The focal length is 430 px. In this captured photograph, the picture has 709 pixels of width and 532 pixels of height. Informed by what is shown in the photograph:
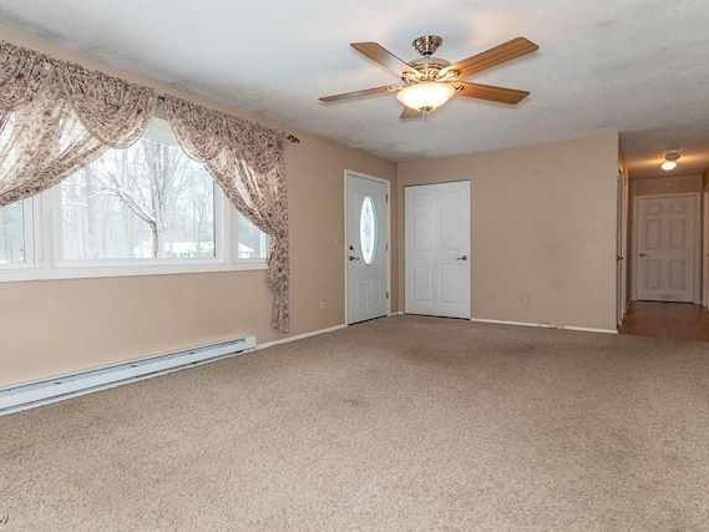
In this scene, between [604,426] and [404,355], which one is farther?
[404,355]

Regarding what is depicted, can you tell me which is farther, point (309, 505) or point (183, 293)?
point (183, 293)

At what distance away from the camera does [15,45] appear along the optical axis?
2754 mm

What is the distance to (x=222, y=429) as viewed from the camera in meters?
2.52

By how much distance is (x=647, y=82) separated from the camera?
3849 millimetres

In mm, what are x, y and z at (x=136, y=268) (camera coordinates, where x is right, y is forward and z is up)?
(-1831, 3547, -20)

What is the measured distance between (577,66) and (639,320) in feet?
15.1

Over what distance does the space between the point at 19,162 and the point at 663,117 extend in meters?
6.02

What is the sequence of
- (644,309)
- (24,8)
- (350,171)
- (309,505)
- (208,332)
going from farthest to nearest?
(644,309) > (350,171) > (208,332) > (24,8) > (309,505)

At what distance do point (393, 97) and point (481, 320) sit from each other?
3.69m

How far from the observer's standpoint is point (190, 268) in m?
3.97

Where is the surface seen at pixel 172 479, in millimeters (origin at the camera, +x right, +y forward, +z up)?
(-843, 1964, -986)

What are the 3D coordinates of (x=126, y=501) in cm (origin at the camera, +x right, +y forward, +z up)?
(-96, 178, -99)

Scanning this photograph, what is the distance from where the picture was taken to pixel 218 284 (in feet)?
13.9

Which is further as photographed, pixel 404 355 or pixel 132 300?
pixel 404 355

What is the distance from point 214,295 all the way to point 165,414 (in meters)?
1.62

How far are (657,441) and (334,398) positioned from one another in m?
1.92

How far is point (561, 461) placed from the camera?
2.18 meters

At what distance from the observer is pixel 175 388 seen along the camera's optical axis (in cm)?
326

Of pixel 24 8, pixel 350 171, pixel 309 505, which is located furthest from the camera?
pixel 350 171

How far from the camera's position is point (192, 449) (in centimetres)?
226

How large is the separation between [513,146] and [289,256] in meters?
3.51

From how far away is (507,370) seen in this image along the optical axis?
12.5 ft
